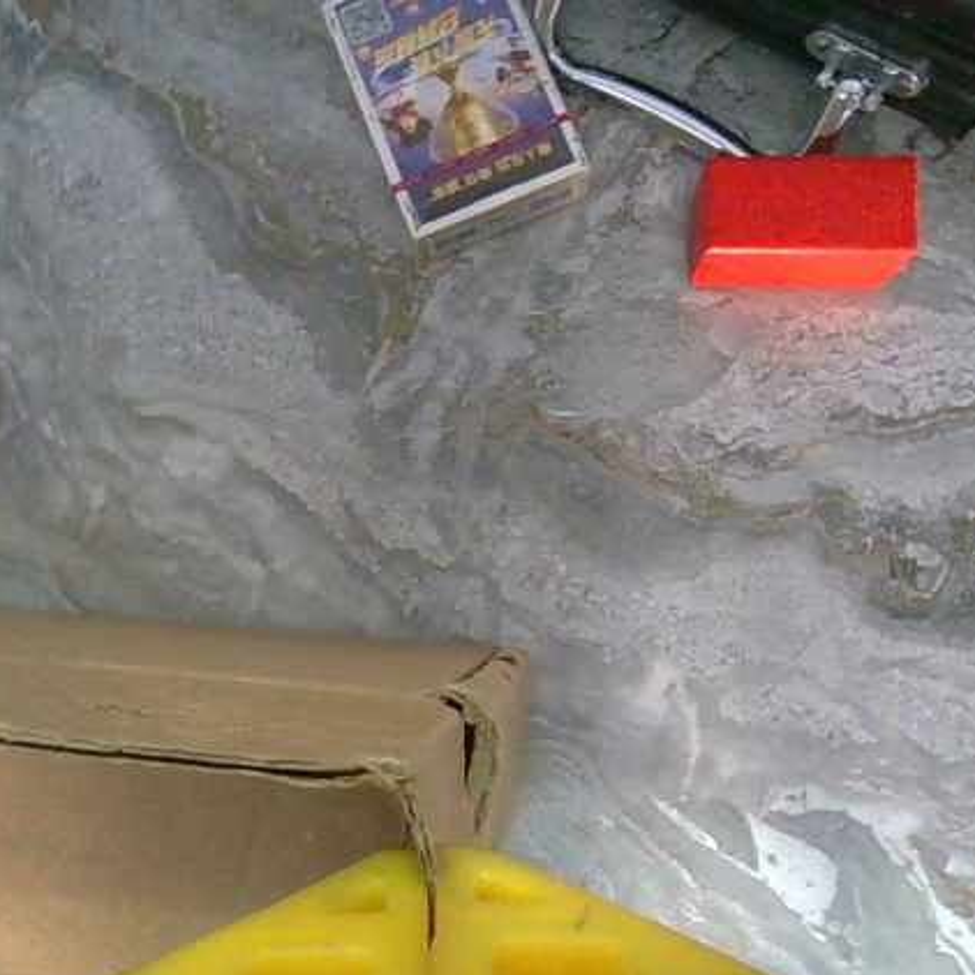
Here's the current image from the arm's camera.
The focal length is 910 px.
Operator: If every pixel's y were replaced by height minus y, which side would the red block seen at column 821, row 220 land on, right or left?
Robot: Right
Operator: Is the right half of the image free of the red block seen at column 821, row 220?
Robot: No
